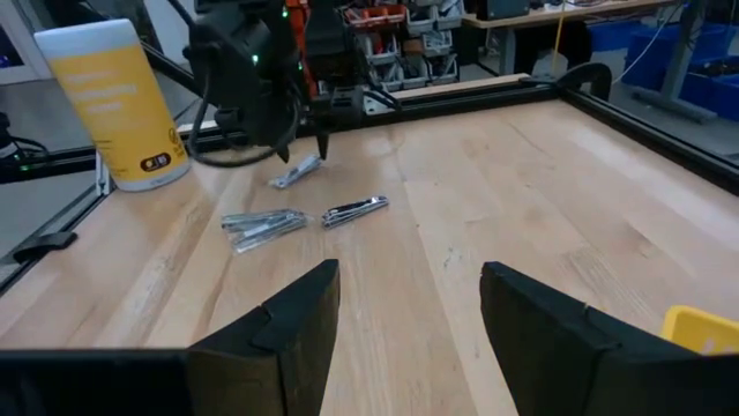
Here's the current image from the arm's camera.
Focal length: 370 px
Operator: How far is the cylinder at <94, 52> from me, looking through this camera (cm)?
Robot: The depth is 44.0 cm.
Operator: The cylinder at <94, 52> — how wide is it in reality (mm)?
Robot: About 104 mm across.
